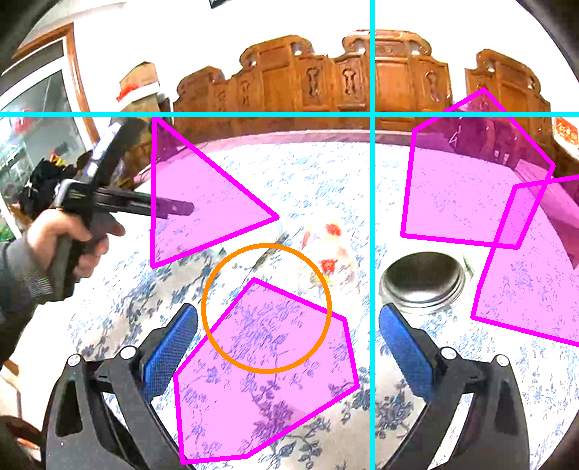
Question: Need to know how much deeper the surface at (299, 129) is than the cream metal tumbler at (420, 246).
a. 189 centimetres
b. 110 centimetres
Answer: b

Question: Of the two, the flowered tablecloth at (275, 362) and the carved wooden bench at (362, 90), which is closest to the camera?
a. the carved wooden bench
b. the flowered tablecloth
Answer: b

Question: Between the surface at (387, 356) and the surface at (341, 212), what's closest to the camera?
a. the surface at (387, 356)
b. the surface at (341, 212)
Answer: a

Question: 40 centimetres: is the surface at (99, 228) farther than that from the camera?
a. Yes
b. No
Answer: b

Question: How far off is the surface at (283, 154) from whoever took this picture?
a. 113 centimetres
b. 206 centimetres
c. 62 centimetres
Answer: c

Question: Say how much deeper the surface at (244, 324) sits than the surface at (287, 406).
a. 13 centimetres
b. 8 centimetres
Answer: b

